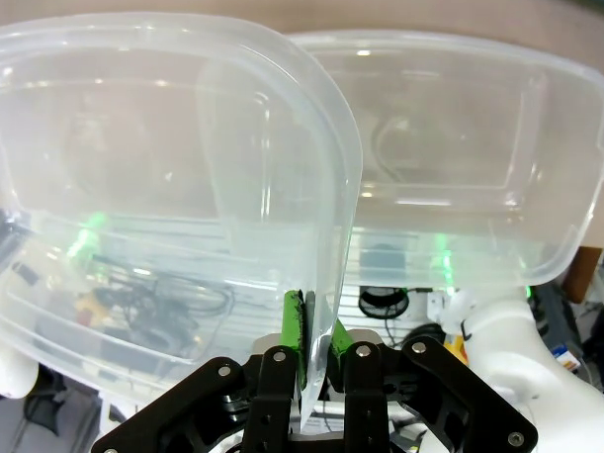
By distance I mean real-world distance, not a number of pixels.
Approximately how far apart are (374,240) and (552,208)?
22.1 cm

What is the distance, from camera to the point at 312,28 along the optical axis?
282mm

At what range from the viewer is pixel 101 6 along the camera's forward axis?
10.92 inches

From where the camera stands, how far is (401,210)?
0.38 m

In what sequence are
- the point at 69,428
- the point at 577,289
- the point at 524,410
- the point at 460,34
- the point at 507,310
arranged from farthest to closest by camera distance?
the point at 69,428, the point at 577,289, the point at 507,310, the point at 524,410, the point at 460,34

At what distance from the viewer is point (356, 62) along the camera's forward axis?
0.970 feet

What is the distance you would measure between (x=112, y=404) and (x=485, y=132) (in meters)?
1.14

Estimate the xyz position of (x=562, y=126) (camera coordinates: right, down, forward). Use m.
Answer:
(0.270, -0.105, 0.291)

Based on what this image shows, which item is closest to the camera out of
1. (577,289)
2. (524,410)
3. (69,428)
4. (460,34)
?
(460,34)

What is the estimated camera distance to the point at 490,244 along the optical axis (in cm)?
39.0

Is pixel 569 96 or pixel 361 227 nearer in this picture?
pixel 569 96

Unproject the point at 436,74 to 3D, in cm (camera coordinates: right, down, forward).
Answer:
(12.2, -13.8, 29.0)

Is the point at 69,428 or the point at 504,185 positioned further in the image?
the point at 69,428

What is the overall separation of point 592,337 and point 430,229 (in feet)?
7.25

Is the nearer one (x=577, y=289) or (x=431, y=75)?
(x=431, y=75)

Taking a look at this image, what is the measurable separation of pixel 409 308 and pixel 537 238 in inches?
13.41

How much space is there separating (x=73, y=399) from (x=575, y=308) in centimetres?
354.6

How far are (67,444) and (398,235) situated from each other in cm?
307.0

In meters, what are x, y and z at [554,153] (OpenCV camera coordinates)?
(0.268, -0.078, 0.311)

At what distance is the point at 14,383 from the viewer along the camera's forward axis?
0.39m

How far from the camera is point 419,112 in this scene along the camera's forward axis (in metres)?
0.31

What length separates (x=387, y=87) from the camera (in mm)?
305

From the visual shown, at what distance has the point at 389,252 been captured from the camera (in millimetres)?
416
